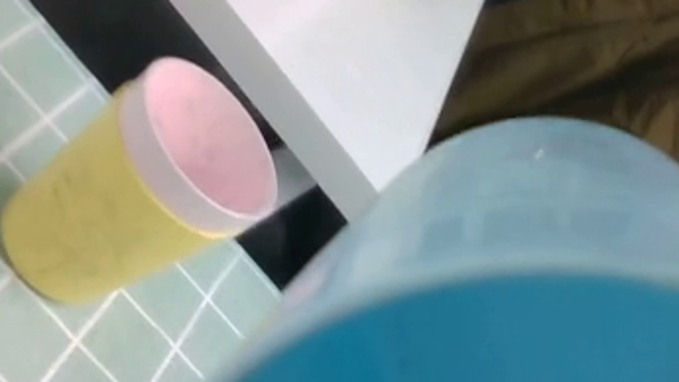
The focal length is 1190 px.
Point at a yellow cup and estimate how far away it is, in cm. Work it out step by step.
Pixel: (166, 174)
Edge pixels: (29, 284), (243, 111)
Span in the image = √((243 - 29)² + (284 - 111)²) = 275 px
Actual span ≈ 11.6 cm
Depth = focal length × actual span / span in the image = 1190 × 11.6 / 275 = 50.2 cm
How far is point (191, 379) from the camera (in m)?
0.569
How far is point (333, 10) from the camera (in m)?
0.969
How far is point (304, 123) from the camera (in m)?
0.839
